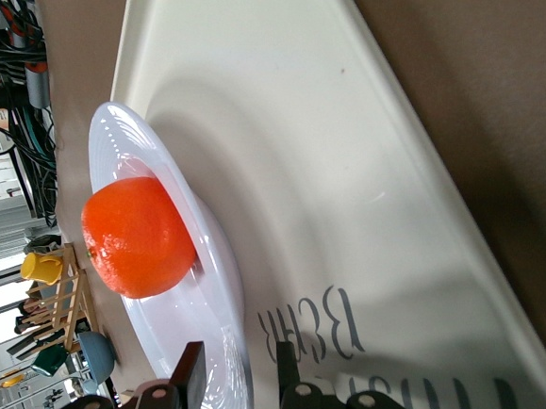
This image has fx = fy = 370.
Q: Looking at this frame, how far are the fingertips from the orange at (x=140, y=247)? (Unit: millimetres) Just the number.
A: 86
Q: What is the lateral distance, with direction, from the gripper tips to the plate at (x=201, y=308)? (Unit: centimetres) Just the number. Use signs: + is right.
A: -3.3
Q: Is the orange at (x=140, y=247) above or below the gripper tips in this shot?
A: above
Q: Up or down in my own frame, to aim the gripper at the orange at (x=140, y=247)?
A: up
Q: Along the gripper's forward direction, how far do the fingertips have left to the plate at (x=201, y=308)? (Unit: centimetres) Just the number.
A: 9.8
